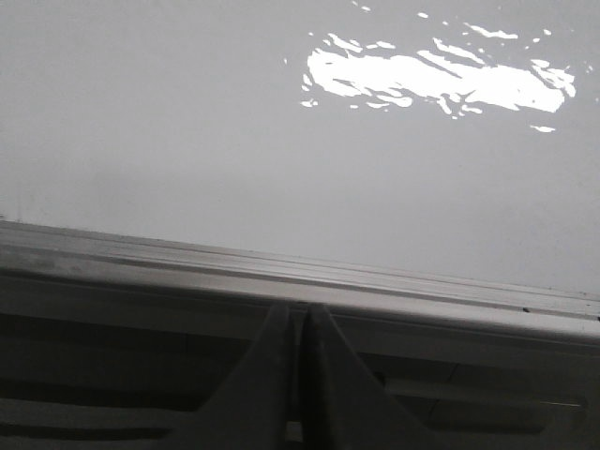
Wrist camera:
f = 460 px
(1) Tell me how far into the scene pixel <17, 209> sits, measured from the camera. I need it in cm.
Solution: Approximately 18.4cm.
(2) How far from the camera would you say pixel <153, 198> is in cm?
Solution: Pixel <153, 198> sits about 19.0cm away.
(3) Looking at this photo, what's the depth of pixel <89, 16> in cm?
Solution: Close to 19.8cm.
(4) Can you estimate how far pixel <556, 41> is from pixel <17, 209> in cm?
Solution: Close to 24.6cm.
(5) farther from camera: pixel <578, 324> than pixel <355, 433>? Reply YES or NO.
Solution: YES
(6) how far away is pixel <168, 238> from the camera in this shot
I need it in cm.
Solution: Around 18.8cm.
